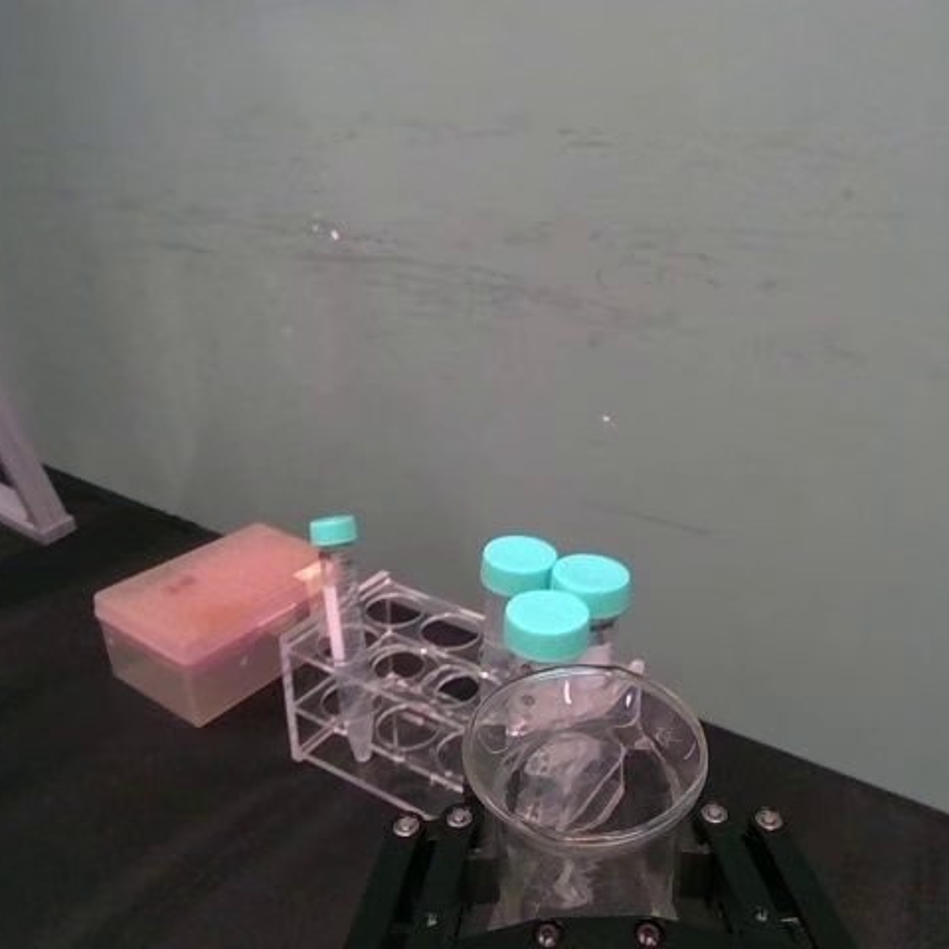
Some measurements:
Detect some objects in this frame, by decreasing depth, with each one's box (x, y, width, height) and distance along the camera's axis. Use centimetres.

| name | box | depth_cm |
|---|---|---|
| pink plastic box | [95, 524, 225, 202] | 40.0 |
| clear test tube rack | [281, 571, 219, 248] | 36.4 |
| tube with teal cap | [310, 514, 64, 249] | 36.4 |
| tube with teal cap | [480, 536, 78, 132] | 33.8 |
| tube with teal cap | [550, 554, 83, 110] | 32.5 |
| tube with teal cap | [504, 589, 87, 85] | 29.7 |

